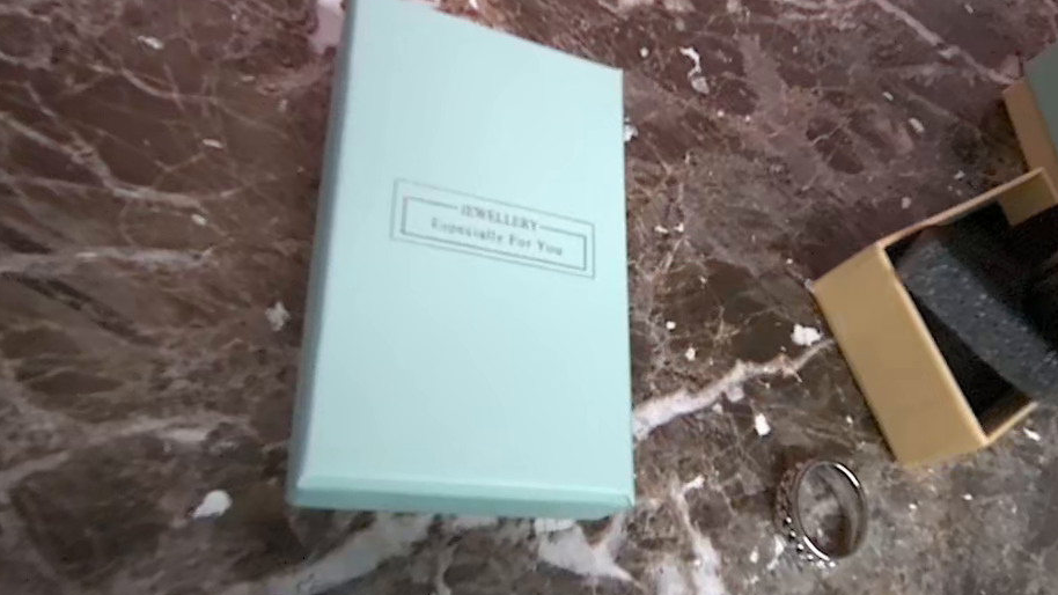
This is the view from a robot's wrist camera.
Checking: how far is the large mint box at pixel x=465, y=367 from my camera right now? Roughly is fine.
12 cm

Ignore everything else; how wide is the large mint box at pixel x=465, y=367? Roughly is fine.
5 cm

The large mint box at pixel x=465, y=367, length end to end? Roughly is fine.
8 cm

